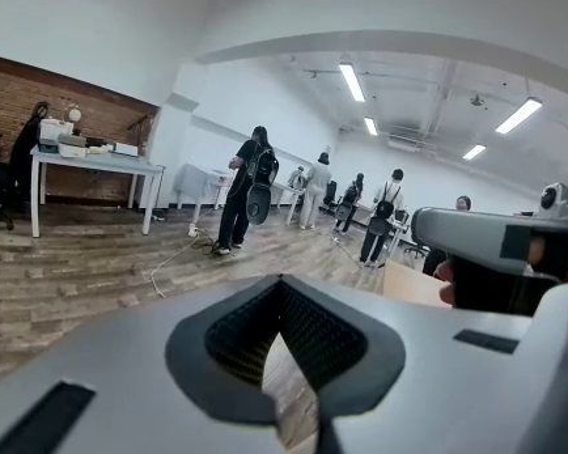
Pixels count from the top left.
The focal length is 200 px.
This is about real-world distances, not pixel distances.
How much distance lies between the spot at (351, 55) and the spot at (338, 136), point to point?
395 centimetres.

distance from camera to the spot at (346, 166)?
625 centimetres.

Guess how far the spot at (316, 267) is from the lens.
275 centimetres.

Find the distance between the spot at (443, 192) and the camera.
503 centimetres.

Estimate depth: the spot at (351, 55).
233 centimetres.

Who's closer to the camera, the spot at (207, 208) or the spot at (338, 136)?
The spot at (207, 208).

